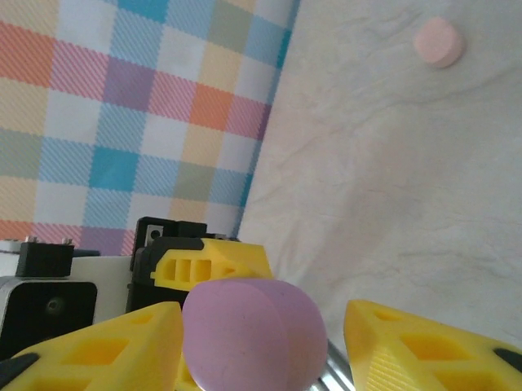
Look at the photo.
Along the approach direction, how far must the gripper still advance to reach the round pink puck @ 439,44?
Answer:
Around 13 in.
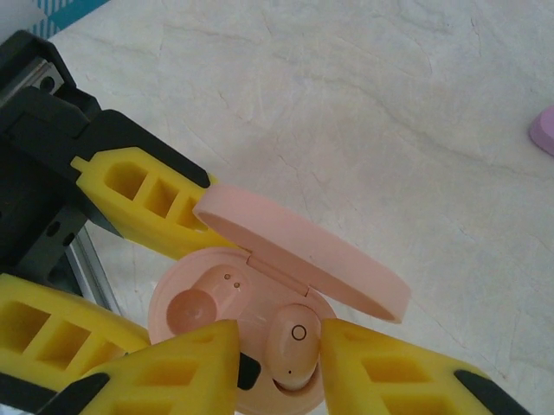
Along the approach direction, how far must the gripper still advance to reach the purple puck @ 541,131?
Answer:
Around 10 in.
